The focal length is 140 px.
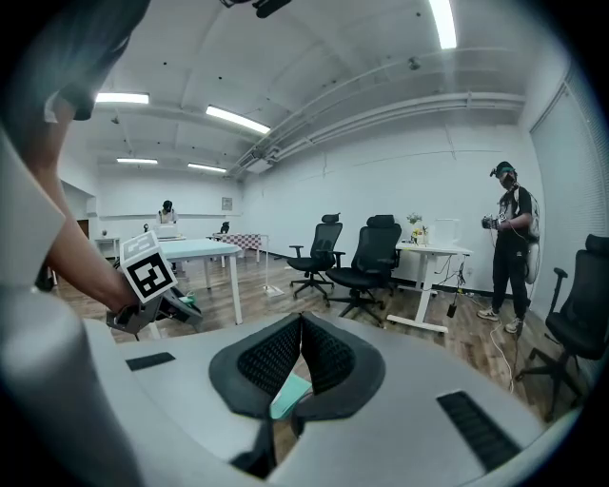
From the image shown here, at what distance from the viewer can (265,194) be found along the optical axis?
15.003ft

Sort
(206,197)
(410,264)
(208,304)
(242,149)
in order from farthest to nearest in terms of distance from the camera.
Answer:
(206,197) > (242,149) > (410,264) > (208,304)

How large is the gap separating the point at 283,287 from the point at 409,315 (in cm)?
166.7

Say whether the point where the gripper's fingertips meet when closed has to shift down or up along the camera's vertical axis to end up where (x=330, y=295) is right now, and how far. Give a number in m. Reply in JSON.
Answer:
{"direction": "down", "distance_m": 0.651}

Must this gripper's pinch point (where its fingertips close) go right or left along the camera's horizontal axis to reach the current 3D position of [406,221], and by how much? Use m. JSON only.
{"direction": "right", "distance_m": 1.653}

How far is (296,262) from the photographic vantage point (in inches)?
74.90

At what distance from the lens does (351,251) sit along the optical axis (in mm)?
2682

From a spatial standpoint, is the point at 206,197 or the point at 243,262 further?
the point at 206,197

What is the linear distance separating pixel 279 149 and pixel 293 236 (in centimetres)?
229.0

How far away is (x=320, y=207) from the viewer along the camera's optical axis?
312.5 centimetres

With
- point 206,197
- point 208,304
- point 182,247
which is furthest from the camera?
point 206,197

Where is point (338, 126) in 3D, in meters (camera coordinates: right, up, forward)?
(0.635, 2.036, 2.097)

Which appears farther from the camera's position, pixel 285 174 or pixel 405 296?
pixel 285 174

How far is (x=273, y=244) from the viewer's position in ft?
14.331

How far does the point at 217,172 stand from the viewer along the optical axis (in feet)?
15.228

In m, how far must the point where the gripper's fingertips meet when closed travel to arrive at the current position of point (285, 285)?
2.165

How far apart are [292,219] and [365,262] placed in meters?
2.536

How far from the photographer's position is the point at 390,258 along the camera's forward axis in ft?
4.429

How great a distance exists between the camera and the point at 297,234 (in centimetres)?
364.2

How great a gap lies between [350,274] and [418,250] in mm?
642

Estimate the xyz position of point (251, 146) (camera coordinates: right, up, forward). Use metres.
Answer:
(-1.487, 2.847, 3.654)

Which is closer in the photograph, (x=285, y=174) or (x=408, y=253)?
(x=408, y=253)

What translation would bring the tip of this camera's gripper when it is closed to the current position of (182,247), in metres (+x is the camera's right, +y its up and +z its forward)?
(-0.974, 0.010, 0.872)

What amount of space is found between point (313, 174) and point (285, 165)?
3.755 feet

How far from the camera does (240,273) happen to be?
8.778 feet

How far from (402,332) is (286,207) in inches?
142.00

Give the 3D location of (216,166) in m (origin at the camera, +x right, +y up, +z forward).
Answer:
(-2.626, 2.321, 3.741)
